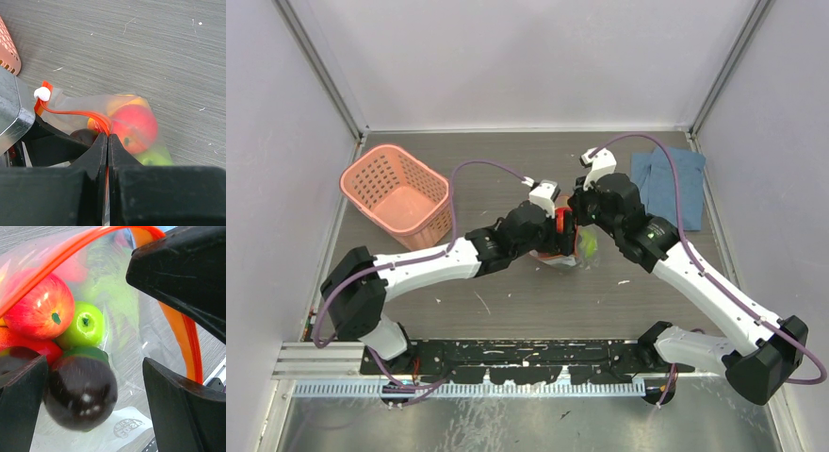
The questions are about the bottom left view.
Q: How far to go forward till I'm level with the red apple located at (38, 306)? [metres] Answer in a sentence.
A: Along where the gripper points, the separation between its tips and the red apple located at (38, 306) is 0.052 metres.
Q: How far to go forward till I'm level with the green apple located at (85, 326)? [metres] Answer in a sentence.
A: Along where the gripper points, the separation between its tips and the green apple located at (85, 326) is 0.081 metres.
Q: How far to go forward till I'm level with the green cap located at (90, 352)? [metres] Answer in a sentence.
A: Along where the gripper points, the separation between its tips and the green cap located at (90, 352) is 0.024 metres.
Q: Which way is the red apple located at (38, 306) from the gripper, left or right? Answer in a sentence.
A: From the hand's current position, the red apple located at (38, 306) is to the left.
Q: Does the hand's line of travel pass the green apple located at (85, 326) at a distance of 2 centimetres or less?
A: No.
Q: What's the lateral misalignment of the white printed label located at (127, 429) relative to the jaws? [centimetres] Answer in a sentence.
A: The left-right offset of the white printed label located at (127, 429) with respect to the end effector is 5.6 centimetres to the right.
